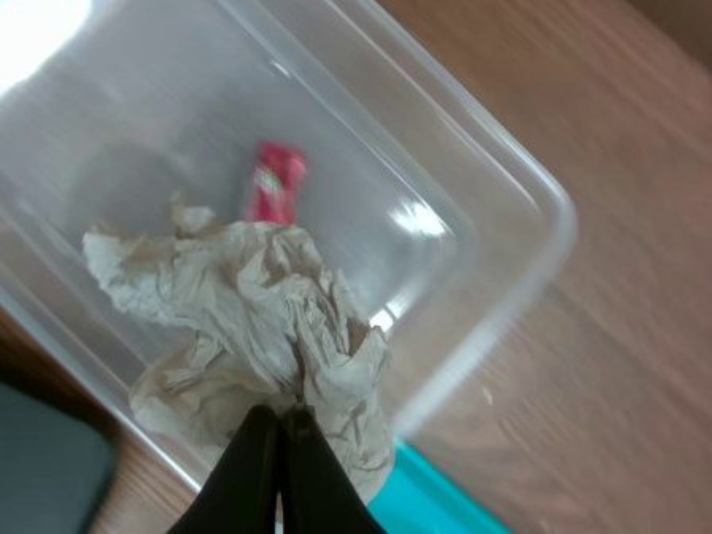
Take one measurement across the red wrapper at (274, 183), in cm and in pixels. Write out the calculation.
Real span: about 2.5 cm
Opposite edges: (255, 179), (297, 189)
Span in pixels = sqrt((297 - 255)^2 + (189 - 179)^2) = 43 px
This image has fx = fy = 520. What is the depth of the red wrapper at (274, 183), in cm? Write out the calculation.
Depth = focal length * real span / span in pixels = 520 * 2.5 / 43 = 30.2 cm
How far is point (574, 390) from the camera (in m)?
0.309
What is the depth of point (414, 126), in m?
0.313
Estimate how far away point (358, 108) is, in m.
0.311
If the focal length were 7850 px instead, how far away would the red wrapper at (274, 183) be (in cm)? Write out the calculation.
Depth = focal length * real span / span in pixels = 7850 * 2.5 / 43 = 456.4 cm
